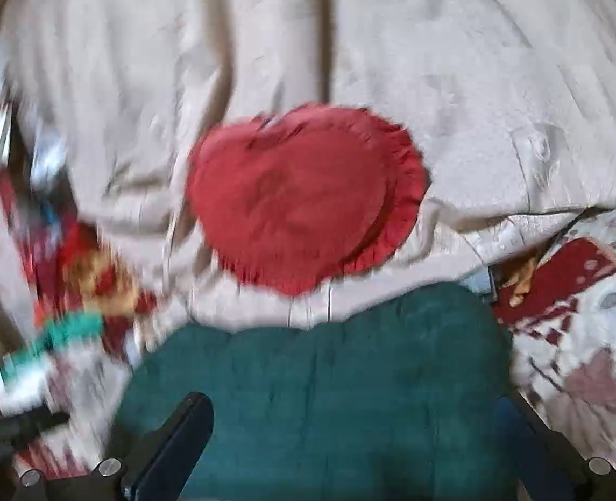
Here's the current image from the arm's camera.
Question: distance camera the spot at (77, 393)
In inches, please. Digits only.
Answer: 23.5

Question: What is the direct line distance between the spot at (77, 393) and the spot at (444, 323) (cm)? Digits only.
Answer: 79.4

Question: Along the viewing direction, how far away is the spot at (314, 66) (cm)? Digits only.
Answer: 63.0

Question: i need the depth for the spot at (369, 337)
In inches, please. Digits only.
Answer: 12.4

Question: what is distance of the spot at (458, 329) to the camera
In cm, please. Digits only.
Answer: 27.5

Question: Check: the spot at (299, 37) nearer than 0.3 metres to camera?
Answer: Nope.

